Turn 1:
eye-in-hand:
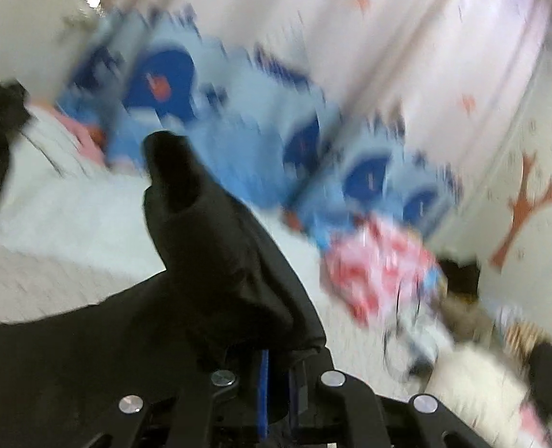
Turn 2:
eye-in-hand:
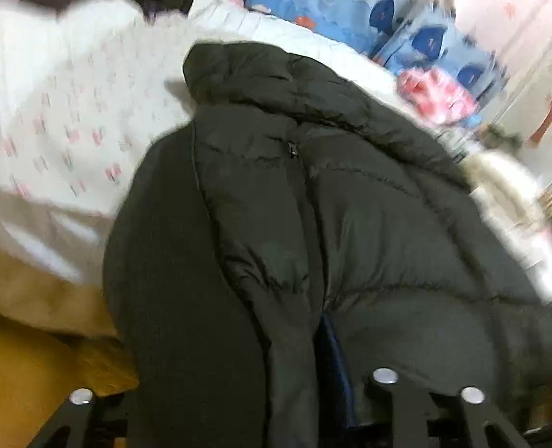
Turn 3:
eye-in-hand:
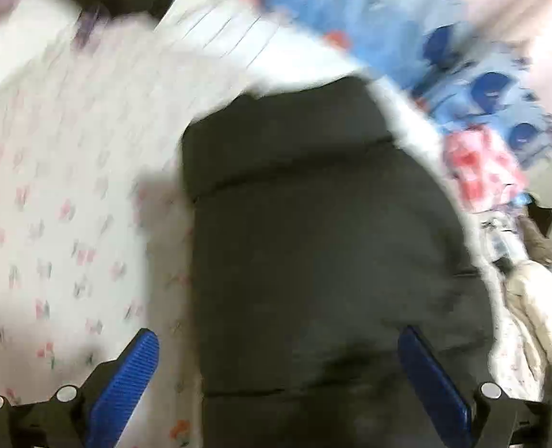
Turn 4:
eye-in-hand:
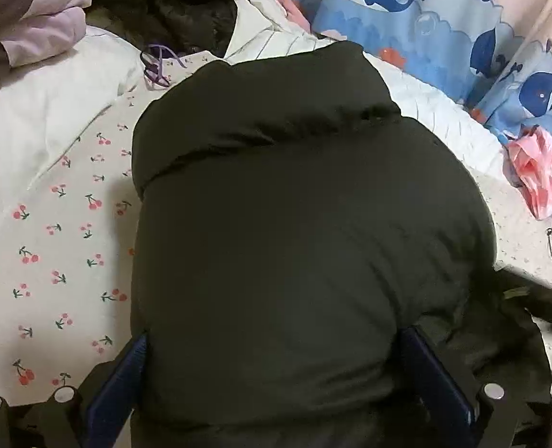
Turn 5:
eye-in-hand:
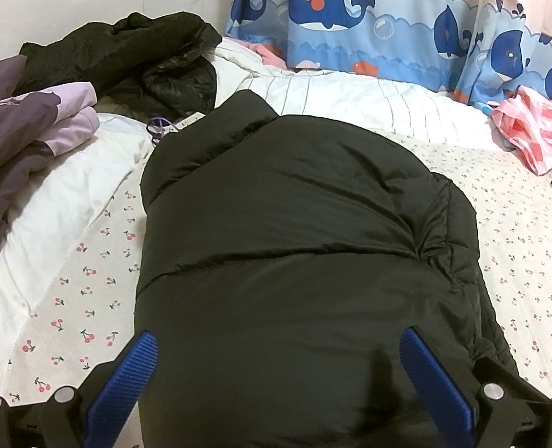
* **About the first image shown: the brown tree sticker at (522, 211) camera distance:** 1.200 m
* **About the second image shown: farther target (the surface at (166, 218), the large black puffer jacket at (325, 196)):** The large black puffer jacket at (325, 196)
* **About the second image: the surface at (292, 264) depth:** 0.132 m
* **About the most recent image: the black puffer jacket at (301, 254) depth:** 0.182 m
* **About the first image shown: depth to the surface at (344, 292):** 0.788 m
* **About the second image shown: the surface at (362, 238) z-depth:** 0.169 m
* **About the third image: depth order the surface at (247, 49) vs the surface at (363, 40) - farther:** The surface at (363, 40)
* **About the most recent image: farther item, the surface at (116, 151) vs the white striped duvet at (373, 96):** The white striped duvet at (373, 96)
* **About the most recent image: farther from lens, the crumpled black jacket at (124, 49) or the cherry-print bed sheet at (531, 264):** The crumpled black jacket
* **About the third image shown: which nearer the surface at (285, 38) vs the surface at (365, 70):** The surface at (285, 38)
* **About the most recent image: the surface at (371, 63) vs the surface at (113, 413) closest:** The surface at (113, 413)
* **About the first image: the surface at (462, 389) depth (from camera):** 0.481 m
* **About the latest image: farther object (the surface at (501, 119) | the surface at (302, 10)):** The surface at (302, 10)
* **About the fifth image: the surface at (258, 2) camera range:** 0.839 m
